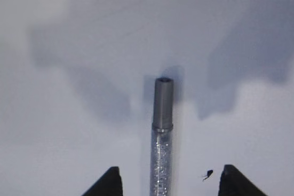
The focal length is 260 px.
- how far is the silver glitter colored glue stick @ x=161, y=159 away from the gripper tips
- 54 millimetres
